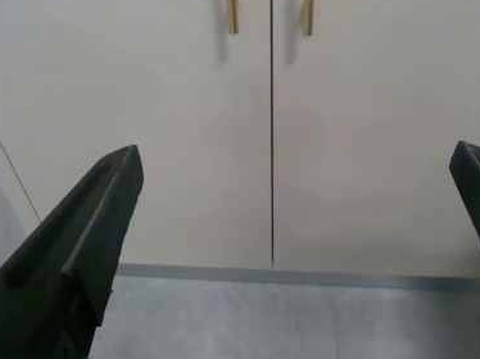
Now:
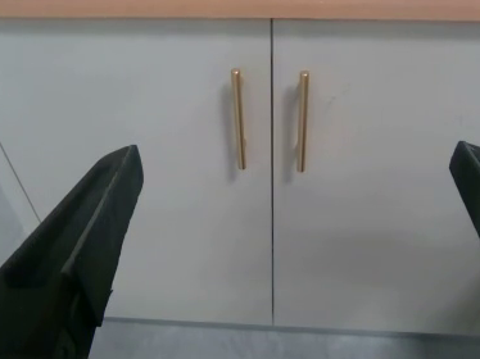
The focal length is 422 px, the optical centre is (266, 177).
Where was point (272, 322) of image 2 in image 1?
[273, 266]
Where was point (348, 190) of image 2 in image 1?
[365, 72]
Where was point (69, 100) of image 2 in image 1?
out of view
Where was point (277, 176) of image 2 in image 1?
[278, 52]
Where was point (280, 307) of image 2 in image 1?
[281, 244]
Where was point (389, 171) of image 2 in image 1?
[416, 42]
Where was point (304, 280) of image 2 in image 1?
[310, 206]
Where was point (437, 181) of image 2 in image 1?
[474, 56]
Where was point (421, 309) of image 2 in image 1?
[446, 245]
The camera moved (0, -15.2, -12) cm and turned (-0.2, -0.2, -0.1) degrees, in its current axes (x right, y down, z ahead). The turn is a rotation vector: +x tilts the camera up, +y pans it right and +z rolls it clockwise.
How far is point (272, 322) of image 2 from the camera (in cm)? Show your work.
Same point in image 1: (273, 266)
Lens distortion: small
Corrected for the turn = (273, 266) rotated by (0.2, 0.2, 0.1) degrees = (274, 264)
Shift in y = 264 - 322 = -58 px
Pixels from centre = 264 - 177 = 87 px
Depth = (focal length * move down - pixels from centre * move ahead) / shift = (422 * (-15.2) - 87 * (-12)) / (-58) = (-6414.4 - (-1044)) / (-58) = -5370.4 / (-58) = 92.6 cm
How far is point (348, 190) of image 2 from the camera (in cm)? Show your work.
Same point in image 1: (365, 72)
Lens distortion: small
Corrected for the turn = (365, 72) rotated by (0.2, 0.2, 0.1) degrees = (367, 71)
Shift in y = 71 - 190 = -119 px
Pixels from centre = 71 - 177 = -106 px
Depth = (focal length * move down - pixels from centre * move ahead) / shift = (422 * (-15.2) - (-106) * (-12)) / (-119) = (-6414.4 - 1272) / (-119) = -7686.4 / (-119) = 64.6 cm
